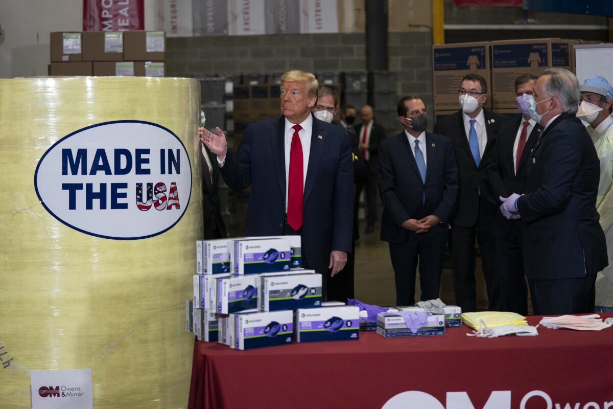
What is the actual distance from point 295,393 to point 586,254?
1.57 m

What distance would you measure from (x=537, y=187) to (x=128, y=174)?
74.5 inches

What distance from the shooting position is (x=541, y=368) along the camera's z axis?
2535 millimetres

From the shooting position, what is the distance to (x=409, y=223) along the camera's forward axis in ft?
15.1

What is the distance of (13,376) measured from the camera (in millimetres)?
2699

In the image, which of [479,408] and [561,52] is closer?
[479,408]

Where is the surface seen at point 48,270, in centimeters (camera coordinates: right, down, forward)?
(-91, 23, 266)

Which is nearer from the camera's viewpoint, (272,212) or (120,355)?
(120,355)

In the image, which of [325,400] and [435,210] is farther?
[435,210]

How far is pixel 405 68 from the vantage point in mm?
11844

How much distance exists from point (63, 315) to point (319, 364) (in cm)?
94

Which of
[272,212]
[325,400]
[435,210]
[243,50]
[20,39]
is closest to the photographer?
[325,400]

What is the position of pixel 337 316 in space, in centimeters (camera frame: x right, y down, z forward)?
(11, 39, 261)

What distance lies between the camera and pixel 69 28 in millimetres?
7270

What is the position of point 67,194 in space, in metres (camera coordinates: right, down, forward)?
(-0.83, -0.04, 2.62)

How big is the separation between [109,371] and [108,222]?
1.82 feet

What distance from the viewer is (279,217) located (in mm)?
3625

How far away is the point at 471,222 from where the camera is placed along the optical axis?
16.3 feet

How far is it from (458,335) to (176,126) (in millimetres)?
1290

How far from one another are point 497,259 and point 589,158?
1.45 metres

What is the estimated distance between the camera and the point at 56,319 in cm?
268

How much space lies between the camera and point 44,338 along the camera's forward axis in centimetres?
268

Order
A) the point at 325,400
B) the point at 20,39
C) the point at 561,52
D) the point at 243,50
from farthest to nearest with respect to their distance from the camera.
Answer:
1. the point at 243,50
2. the point at 20,39
3. the point at 561,52
4. the point at 325,400
